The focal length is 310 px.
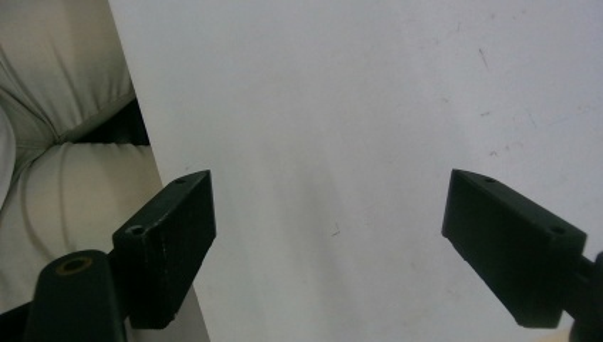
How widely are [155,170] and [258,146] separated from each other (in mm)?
198

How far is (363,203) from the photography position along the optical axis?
0.201 meters

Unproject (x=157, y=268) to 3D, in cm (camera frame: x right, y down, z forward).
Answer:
(-3.2, 2.2, 6.8)

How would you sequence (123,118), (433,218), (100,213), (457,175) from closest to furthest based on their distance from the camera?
(457,175), (433,218), (100,213), (123,118)

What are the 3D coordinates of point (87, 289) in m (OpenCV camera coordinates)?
(-0.039, 0.022, 0.056)

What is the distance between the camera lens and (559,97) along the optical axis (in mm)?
204

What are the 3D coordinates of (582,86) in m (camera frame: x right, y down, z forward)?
(0.187, -0.056, 0.205)

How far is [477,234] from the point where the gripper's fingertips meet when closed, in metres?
0.050

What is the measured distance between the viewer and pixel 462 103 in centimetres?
20.6

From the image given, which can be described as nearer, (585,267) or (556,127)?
(585,267)

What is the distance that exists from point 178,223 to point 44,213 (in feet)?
1.101

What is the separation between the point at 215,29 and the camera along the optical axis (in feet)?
0.717

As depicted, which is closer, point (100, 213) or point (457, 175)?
point (457, 175)

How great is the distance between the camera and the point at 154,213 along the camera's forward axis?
0.073 meters

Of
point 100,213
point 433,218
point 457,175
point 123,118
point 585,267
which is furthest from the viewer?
point 123,118

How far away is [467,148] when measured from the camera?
0.665ft

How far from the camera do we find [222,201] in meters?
0.204

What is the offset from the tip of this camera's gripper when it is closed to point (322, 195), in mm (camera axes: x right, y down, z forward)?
(5, 10, 90)

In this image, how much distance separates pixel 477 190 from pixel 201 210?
0.079 meters

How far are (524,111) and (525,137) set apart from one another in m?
0.017

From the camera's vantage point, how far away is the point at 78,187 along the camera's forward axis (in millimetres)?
330

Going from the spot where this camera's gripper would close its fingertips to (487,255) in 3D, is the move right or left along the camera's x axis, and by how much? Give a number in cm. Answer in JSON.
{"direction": "right", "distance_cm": 4.1}

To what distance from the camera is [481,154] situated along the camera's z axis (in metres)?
0.202

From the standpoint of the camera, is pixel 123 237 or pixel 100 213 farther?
pixel 100 213

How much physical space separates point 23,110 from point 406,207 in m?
0.430

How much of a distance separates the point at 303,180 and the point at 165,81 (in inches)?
4.67

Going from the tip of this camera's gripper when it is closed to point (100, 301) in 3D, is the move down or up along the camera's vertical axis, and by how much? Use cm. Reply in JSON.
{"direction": "down", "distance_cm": 1.6}
